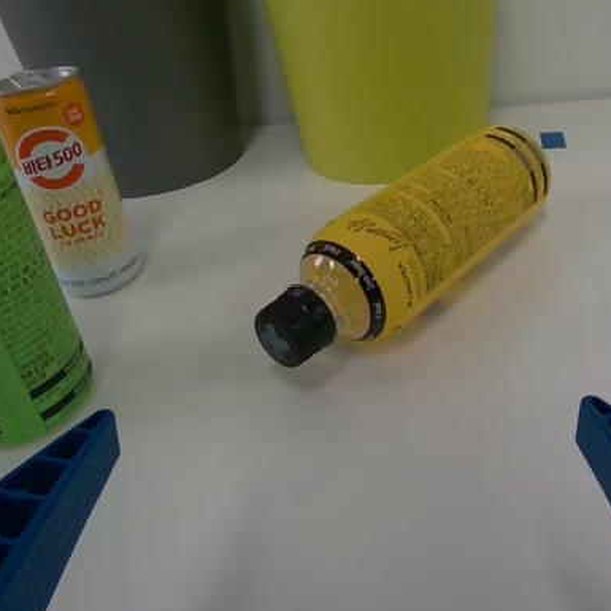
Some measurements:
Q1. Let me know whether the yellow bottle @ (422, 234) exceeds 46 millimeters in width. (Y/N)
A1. Y

